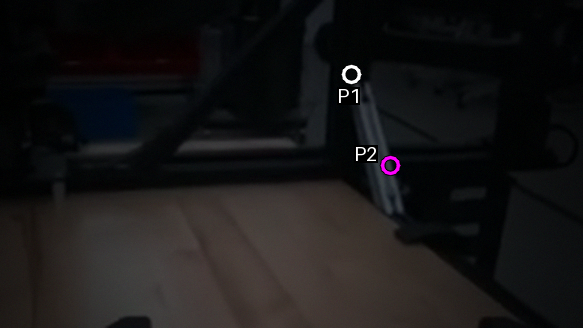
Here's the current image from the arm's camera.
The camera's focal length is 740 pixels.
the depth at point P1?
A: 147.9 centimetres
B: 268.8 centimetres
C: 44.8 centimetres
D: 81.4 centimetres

D

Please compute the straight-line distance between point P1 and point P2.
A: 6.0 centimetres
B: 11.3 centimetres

B

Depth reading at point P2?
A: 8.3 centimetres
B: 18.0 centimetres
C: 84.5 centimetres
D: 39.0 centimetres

C

